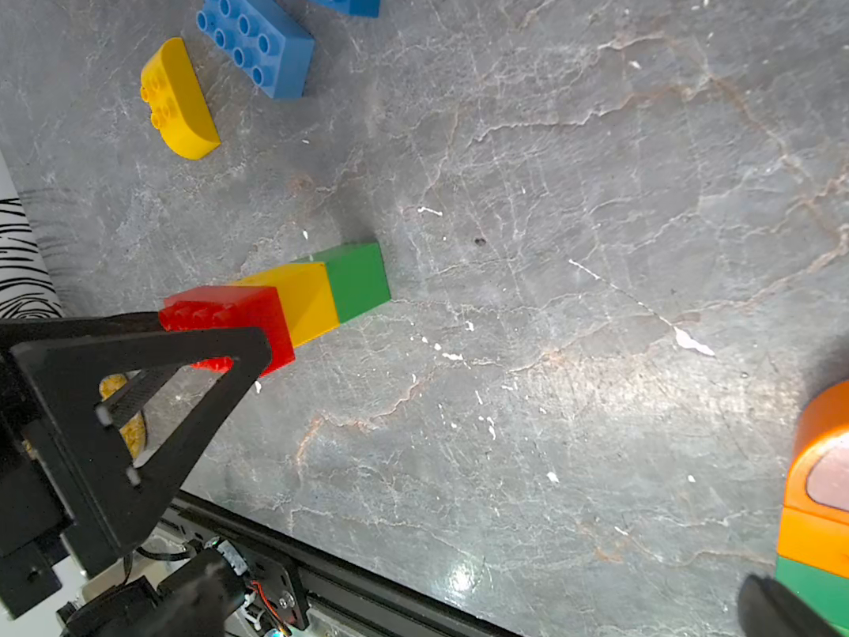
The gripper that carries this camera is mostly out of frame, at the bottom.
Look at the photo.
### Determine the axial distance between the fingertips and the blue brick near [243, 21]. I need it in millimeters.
~236mm

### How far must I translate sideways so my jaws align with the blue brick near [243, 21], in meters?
left: 0.124m

